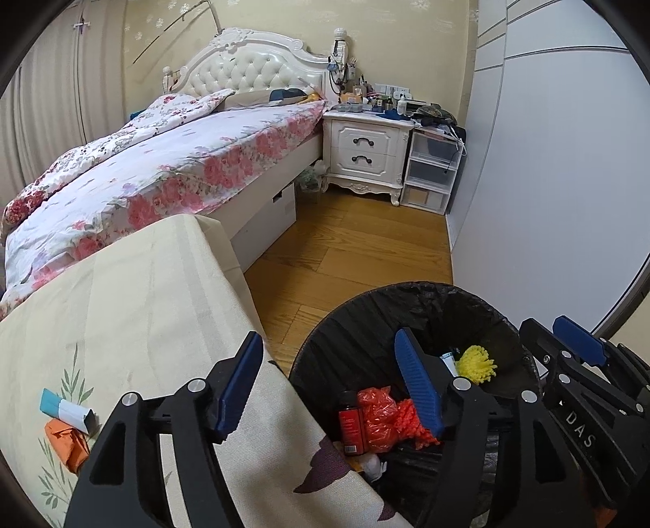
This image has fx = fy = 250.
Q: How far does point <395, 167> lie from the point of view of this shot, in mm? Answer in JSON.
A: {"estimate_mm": 1385}
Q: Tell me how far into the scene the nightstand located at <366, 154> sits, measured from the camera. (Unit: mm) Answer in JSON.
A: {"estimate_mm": 1376}
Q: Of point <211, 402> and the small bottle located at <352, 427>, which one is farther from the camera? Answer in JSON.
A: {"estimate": "small bottle located at <352, 427>"}
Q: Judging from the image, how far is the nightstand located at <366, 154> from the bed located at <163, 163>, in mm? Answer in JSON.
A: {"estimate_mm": 1168}
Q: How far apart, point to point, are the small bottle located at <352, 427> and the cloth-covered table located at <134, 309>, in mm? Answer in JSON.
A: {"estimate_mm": 228}
